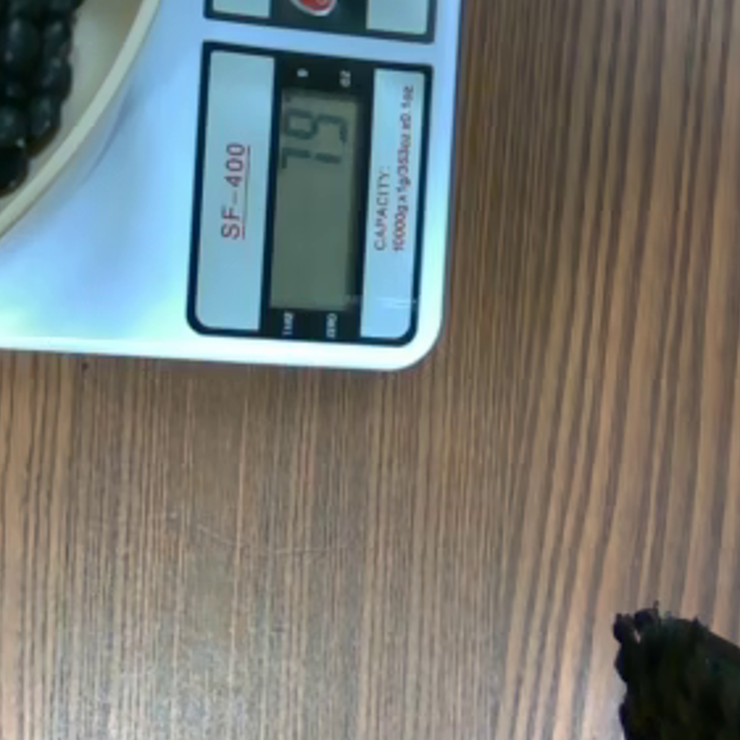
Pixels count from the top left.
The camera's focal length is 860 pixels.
is a 0.037m opening between the fingers too small for the display? (yes/no) -> no
Right or left? Which way must the scale seen at (240, 243) be moved for it to appear horizontally centred in the photo? -> right
